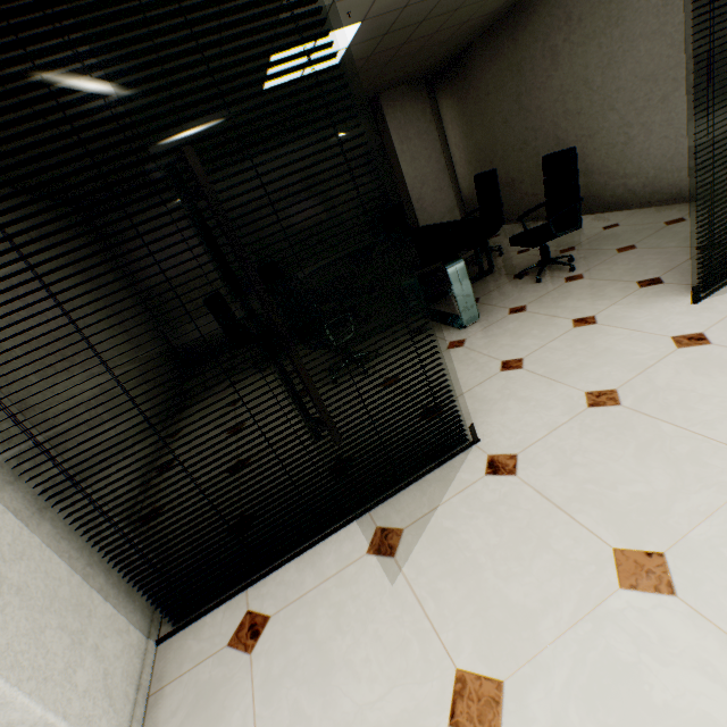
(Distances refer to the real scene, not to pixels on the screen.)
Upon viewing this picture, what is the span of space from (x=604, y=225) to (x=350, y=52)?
3881mm

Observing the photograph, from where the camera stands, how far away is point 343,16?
132 inches

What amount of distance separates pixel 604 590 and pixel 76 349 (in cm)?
429

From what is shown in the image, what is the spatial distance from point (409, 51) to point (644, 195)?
12.3ft

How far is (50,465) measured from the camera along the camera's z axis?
5.90 feet

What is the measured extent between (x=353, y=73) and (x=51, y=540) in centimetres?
594

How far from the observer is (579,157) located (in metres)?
5.34

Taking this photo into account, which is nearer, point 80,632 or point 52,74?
point 80,632

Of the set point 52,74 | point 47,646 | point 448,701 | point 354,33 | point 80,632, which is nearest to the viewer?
point 448,701

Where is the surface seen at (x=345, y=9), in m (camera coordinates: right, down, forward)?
(-0.16, -3.17, 3.26)

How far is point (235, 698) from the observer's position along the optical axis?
1476 millimetres

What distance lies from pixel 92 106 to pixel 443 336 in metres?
3.68

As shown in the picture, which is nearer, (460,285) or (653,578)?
(653,578)

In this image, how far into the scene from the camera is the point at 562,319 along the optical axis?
10.2ft

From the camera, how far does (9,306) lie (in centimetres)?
283

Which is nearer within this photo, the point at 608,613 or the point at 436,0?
the point at 608,613

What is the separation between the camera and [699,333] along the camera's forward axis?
231 centimetres

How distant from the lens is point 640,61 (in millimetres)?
4191

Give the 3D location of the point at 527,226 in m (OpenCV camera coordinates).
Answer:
(2.92, -2.43, 6.46)

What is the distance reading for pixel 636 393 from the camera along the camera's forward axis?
2.07 meters

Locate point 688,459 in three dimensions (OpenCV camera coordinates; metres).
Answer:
(1.45, 0.43, 1.62)

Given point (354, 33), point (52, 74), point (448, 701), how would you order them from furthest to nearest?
point (354, 33)
point (52, 74)
point (448, 701)

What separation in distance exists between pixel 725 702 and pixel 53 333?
14.8ft
